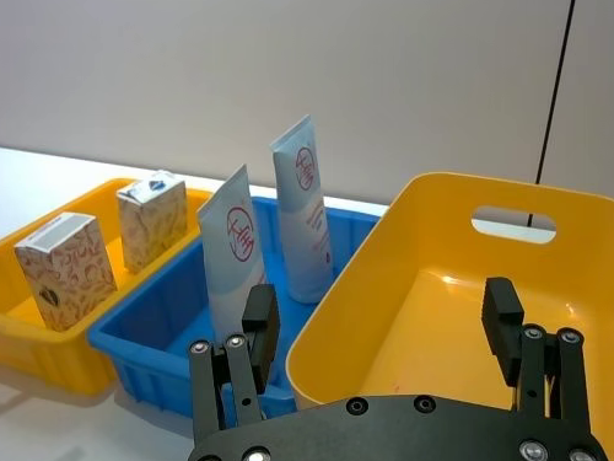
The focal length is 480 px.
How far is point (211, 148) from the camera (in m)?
0.692
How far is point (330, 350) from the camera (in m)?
0.319
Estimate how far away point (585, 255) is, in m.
0.416
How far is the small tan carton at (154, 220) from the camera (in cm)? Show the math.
Real size ≈ 6.4 cm
Edges: (121, 223), (186, 219)
Size in the image = √((186 - 121)² + (223 - 219)²) = 65 px
Depth = focal length × real size / size in the image = 480 × 6.4 / 65 = 47.3 cm
